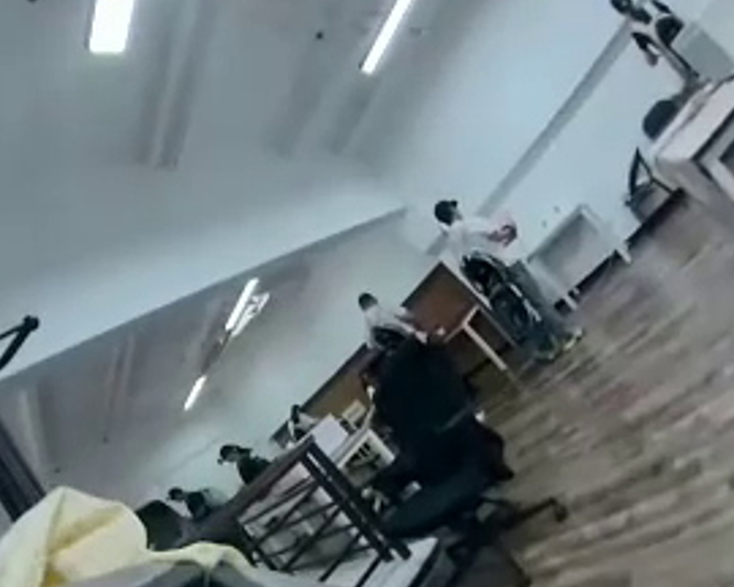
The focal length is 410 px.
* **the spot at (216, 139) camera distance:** 3563 millimetres
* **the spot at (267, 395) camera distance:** 5902 millimetres
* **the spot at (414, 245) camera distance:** 5370 millimetres
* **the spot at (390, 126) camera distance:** 4971 millimetres
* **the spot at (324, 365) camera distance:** 6130 millimetres
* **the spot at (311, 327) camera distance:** 6157 millimetres
